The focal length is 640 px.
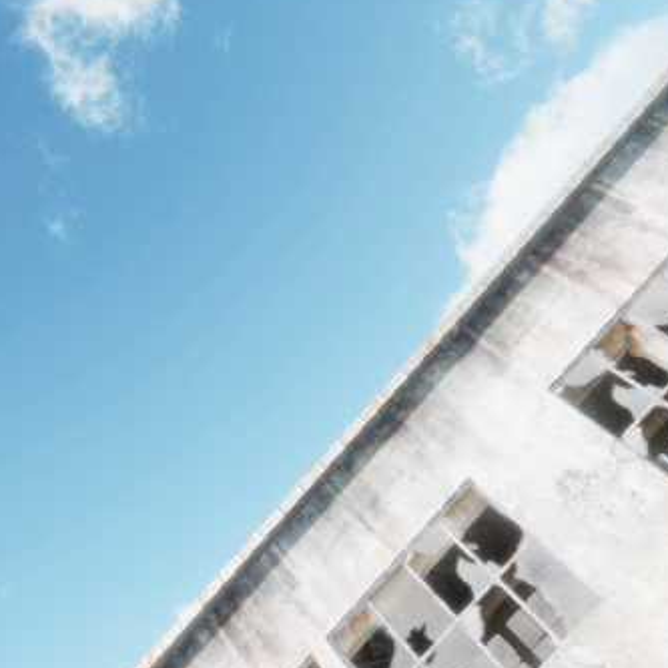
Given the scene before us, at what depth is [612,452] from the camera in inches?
416

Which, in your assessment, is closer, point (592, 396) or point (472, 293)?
point (472, 293)

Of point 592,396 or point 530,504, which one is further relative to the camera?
point 592,396

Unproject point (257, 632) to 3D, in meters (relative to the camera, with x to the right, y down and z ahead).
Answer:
(-1.42, 5.42, 11.64)

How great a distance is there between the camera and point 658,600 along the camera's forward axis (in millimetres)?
9666

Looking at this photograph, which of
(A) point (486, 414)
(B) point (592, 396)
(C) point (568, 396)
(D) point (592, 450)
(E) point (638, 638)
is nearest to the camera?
(E) point (638, 638)

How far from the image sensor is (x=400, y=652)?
67.2 feet

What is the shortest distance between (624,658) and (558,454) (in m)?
2.98

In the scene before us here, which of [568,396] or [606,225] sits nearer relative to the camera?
[606,225]

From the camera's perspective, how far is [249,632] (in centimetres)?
1170

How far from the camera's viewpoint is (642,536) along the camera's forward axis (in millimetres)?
10018

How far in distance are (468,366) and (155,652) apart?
7.86m

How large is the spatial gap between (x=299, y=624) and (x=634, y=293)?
8.16 m

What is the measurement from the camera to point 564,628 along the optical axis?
266 feet

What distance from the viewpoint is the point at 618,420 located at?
2799 cm

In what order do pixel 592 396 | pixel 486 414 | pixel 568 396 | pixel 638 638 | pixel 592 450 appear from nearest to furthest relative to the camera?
pixel 638 638
pixel 592 450
pixel 486 414
pixel 568 396
pixel 592 396

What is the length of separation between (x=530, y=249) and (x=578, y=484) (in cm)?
428

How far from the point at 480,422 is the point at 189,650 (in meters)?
6.91

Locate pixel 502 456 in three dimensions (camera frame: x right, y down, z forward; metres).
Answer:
(2.80, 2.06, 11.17)

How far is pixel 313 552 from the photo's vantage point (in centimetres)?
1179

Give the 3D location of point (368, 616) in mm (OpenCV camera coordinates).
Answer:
(674, 6014, 13867)

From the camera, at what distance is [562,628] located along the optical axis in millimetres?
81085

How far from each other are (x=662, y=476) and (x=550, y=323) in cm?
299
